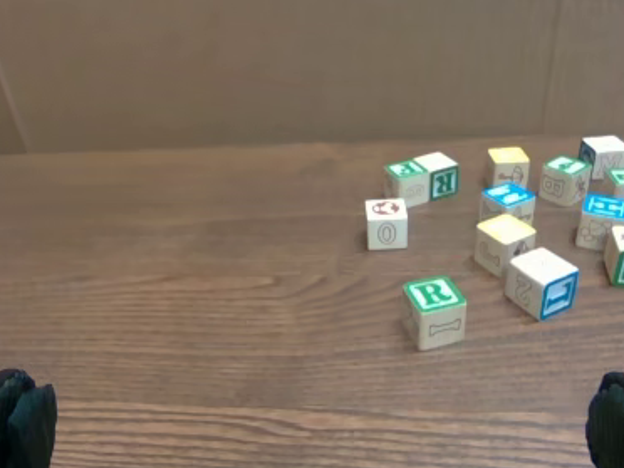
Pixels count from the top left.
The depth of the surface at 89,319 is 387 millimetres.
In the depth comparison of the surface at 151,108 and the surface at 485,244, the closer one is the surface at 485,244.
The camera sees the surface at 212,225 at a depth of 483 millimetres.
